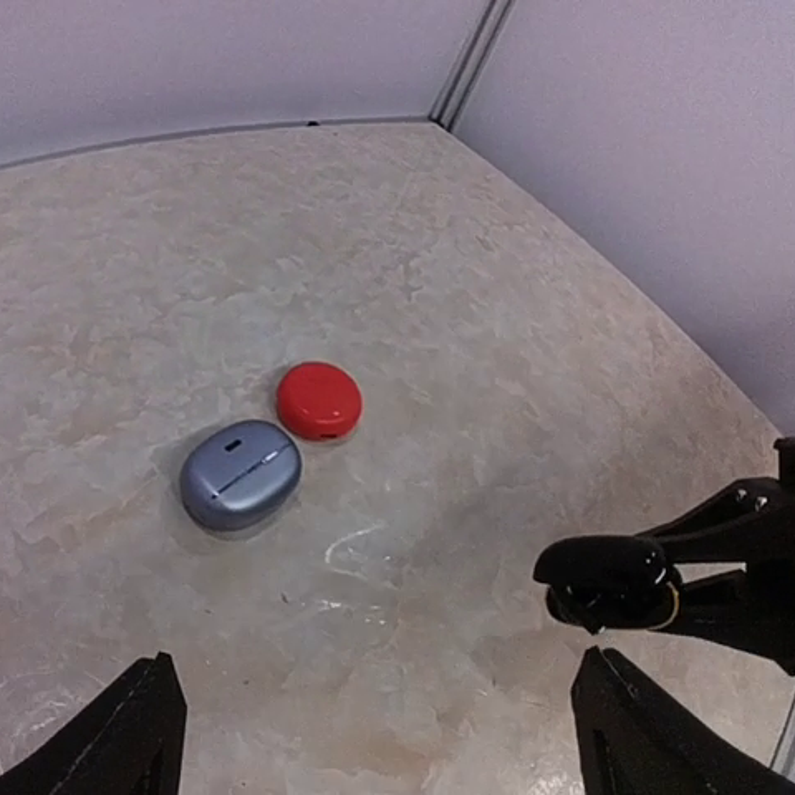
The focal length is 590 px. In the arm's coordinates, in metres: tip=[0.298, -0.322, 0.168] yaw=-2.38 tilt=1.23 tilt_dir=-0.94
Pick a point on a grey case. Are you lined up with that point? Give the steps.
Grey case: pixel (237, 479)
Going straight down, the gripper lands at: (248, 771)
Offset right in the picture ≈ -0.021 m
Offset up in the picture ≈ 0.126 m
Picture right, in the arm's axes = (cos(yaw), sin(yaw)) = (cos(-2.38), sin(-2.38)) = (-0.724, -0.690)
Picture up, in the arm's axes = (-sin(yaw), cos(yaw)) = (0.690, -0.724)
Move = offset right * picture right + offset up * picture up = -0.021 * (-0.724, -0.690) + 0.126 * (0.690, -0.724) = (0.102, -0.077) m
Goal = tip + move = (0.298, -0.322) + (0.102, -0.077) = (0.400, -0.399) m
Distance to move = sqrt(0.102^2 + (-0.077)^2) = 0.128 m
Lined up (within 0.02 m)? 0.128 >= 0.02, so no
